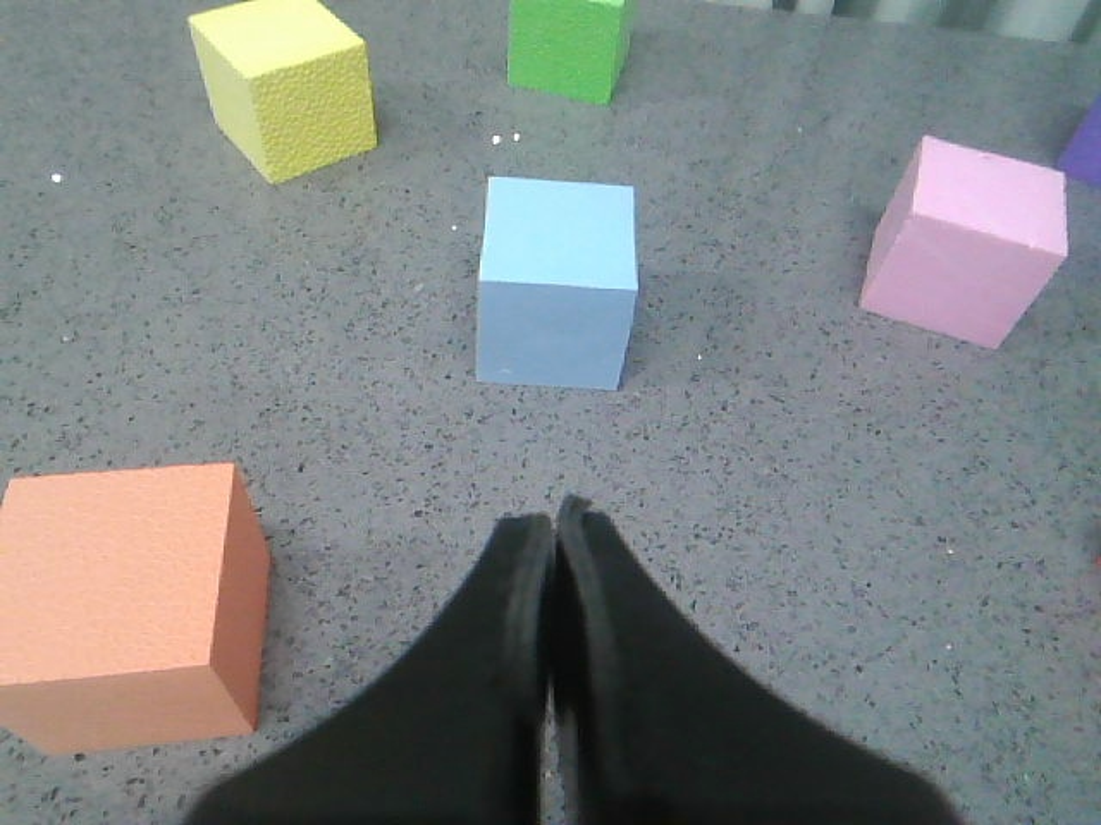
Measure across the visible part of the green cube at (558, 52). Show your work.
Physical size: about 6.6 cm
Endpoints: (508, 52), (627, 52)
Size in pixels = 627 - 508 = 119 px
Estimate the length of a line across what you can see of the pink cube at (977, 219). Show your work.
Physical size: about 8.1 cm
Endpoints: (944, 333), (997, 155)
Size in pixels = sqrt((997 - 944)^2 + (333 - 155)^2) = 186 px
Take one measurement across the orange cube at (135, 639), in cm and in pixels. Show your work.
Physical size: about 8.2 cm
Endpoints: (135, 470), (135, 746)
Size in pixels = 746 - 470 = 276 px
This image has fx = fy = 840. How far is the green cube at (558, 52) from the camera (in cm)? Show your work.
Depth = focal length * physical size / size in pixels = 840 * 6.6 / 119 = 46.6 cm
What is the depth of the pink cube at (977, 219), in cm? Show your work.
Depth = focal length * physical size / size in pixels = 840 * 8.1 / 186 = 36.6 cm
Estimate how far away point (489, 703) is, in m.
0.070
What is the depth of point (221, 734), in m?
0.254
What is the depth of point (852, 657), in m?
0.288
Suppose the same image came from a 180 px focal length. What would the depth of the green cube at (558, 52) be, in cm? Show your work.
Depth = focal length * physical size / size in pixels = 180 * 6.6 / 119 = 10.0 cm
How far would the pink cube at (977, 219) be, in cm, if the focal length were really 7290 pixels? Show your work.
Depth = focal length * physical size / size in pixels = 7290 * 8.1 / 186 = 317.5 cm
